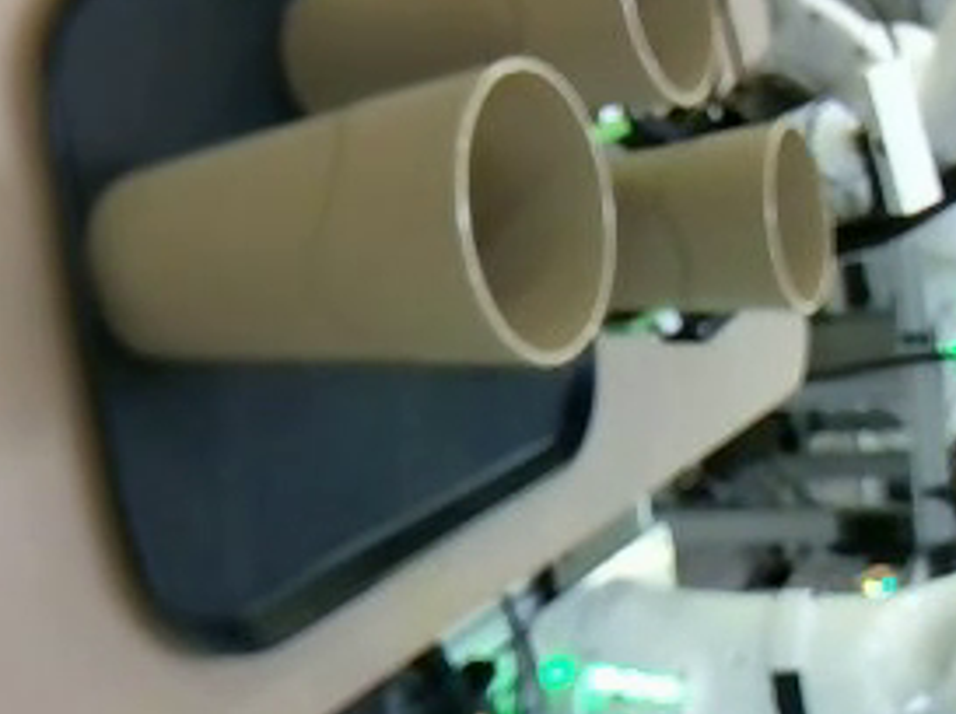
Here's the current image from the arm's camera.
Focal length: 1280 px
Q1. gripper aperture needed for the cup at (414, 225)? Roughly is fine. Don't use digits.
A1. seven centimetres

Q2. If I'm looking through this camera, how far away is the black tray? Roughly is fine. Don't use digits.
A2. forty-nine centimetres

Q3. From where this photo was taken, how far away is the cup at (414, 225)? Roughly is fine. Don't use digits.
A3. thirty-two centimetres

